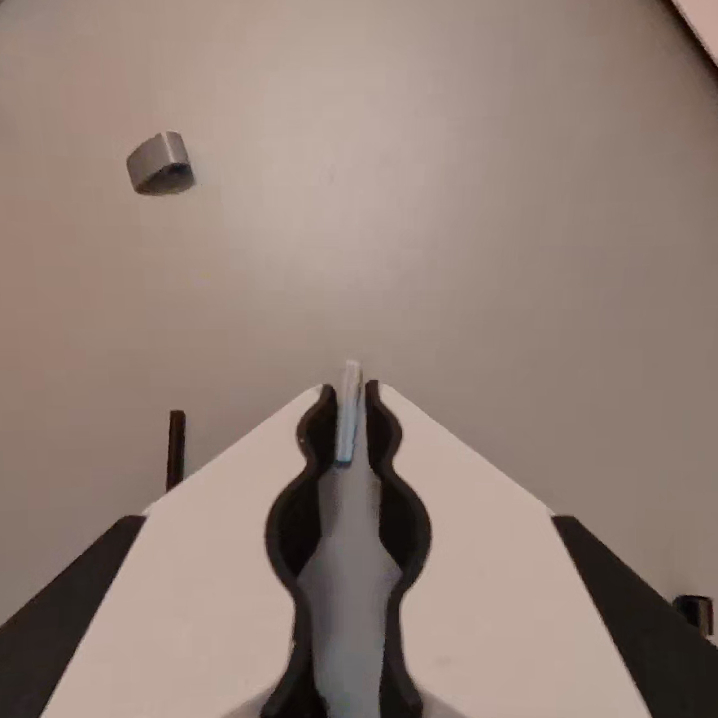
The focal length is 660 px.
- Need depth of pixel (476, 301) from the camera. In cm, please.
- Depth: 16.0 cm.
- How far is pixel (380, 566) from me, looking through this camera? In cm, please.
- The depth is 14.9 cm.
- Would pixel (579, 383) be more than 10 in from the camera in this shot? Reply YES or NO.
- NO
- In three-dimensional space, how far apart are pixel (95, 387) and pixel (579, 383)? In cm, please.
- About 11.5 cm apart.
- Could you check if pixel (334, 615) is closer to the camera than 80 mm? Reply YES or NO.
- NO
